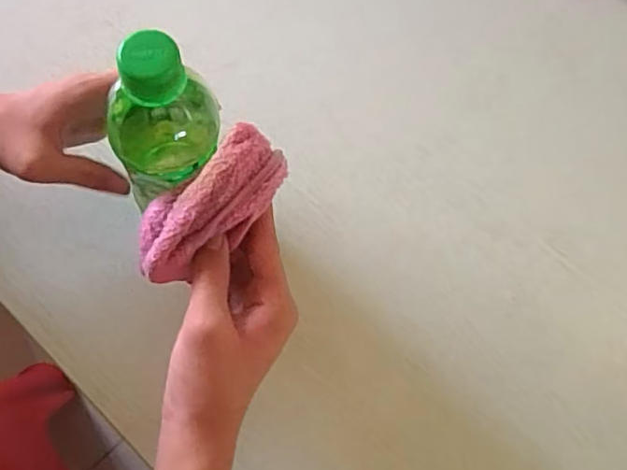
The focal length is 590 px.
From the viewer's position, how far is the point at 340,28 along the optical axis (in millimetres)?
534

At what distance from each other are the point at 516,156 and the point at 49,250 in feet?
1.305

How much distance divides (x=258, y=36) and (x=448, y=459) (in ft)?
1.230

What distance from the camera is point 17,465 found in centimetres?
50.9

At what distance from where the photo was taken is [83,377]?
0.434 metres

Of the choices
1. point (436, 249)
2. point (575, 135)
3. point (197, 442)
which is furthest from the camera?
point (575, 135)

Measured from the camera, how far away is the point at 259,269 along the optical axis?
342 millimetres

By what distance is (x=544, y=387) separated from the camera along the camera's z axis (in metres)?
0.472

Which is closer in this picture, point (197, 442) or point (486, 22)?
point (197, 442)

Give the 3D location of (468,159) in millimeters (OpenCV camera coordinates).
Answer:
(130, -65, 519)

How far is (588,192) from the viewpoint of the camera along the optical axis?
0.529 metres

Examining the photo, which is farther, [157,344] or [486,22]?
[486,22]

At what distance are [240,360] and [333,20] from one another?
0.343 meters

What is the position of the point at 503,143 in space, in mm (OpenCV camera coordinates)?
(163, -80, 531)

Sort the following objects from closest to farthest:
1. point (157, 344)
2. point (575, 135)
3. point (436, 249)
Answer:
point (157, 344)
point (436, 249)
point (575, 135)

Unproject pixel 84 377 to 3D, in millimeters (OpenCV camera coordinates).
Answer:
(-171, 106, 435)

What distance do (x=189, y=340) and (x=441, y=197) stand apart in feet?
0.888

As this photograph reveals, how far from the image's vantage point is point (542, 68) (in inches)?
21.93

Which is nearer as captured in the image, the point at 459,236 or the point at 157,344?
the point at 157,344

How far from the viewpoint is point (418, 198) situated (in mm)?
500

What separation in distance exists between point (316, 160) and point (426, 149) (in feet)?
0.311

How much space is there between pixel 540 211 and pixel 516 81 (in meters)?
0.123

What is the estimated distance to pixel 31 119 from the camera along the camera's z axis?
348mm
